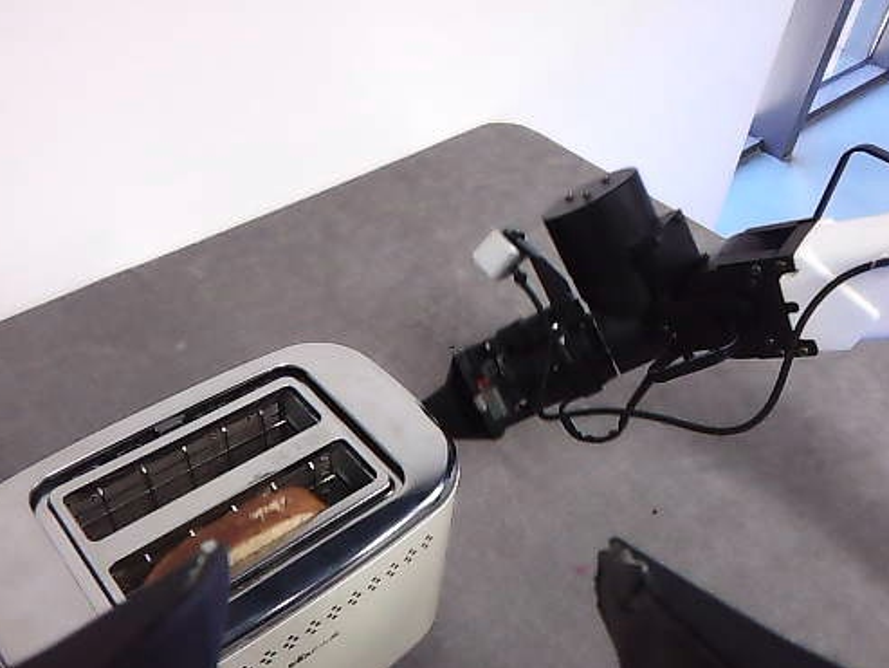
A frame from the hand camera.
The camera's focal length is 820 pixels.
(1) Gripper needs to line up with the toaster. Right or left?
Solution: Left
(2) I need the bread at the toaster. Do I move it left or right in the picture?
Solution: Left
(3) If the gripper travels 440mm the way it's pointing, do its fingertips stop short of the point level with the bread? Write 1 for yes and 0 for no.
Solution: 0
